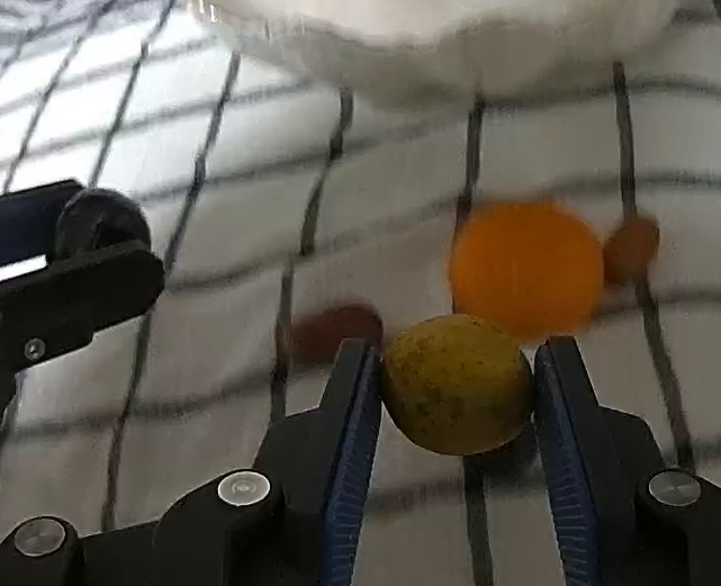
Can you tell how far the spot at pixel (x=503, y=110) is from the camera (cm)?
Approximately 27.1 cm.

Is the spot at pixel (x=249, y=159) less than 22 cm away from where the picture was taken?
Nope.

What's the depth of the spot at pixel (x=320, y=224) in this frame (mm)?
Approximately 261 mm.

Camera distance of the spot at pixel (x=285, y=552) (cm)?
Approximately 8.2 cm.

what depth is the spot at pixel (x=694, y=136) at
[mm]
Approximately 240 mm.

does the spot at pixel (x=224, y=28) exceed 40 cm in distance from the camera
Nope.

